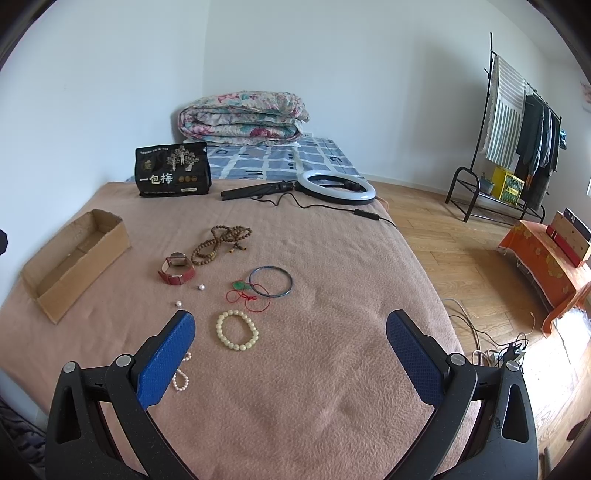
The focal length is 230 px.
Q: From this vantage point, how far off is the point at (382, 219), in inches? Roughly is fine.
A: About 23 inches
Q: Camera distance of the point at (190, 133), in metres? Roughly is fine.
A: About 1.09 metres
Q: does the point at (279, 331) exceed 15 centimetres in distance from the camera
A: Yes
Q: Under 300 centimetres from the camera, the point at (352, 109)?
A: Yes
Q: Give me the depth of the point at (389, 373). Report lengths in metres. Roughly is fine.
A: About 0.24 metres
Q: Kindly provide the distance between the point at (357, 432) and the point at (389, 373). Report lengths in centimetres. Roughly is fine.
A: About 9 centimetres
